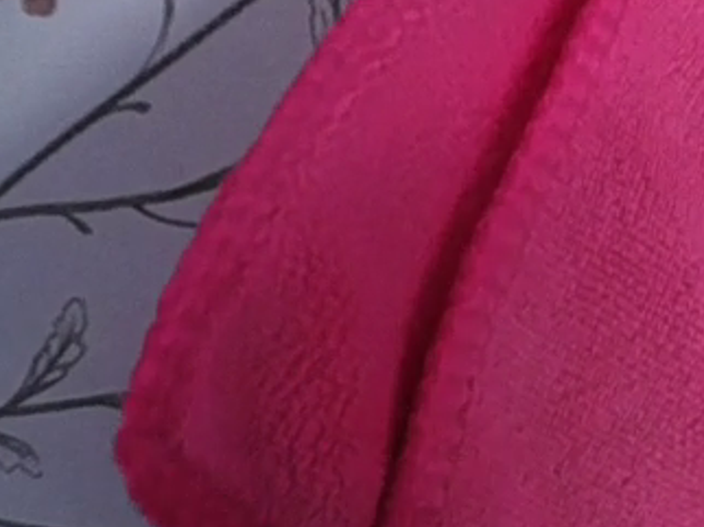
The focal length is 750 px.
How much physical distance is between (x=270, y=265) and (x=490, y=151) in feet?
0.095

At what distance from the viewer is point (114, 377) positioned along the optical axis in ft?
0.294

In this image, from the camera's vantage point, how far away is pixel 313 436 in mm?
85

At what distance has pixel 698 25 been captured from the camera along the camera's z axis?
8.7cm

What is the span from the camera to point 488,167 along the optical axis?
0.285 feet

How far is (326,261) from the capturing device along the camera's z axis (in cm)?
8.5

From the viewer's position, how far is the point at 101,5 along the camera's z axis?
8.6 cm

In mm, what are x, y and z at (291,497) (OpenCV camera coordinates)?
(-8, 27, 85)

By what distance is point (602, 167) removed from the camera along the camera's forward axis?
8.7 centimetres

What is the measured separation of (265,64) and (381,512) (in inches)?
2.20

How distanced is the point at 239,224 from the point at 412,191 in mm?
20

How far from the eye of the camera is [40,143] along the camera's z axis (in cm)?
8.6

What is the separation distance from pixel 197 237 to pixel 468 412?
3.8 cm

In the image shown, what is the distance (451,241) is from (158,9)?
46 millimetres

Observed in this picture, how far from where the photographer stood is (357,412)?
0.086 m

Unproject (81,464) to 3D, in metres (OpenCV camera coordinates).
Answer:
(-0.035, 0.025, 0.090)

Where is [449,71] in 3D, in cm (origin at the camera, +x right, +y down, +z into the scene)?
(1.1, -2.2, 8.5)

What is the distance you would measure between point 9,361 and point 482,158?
0.064 meters
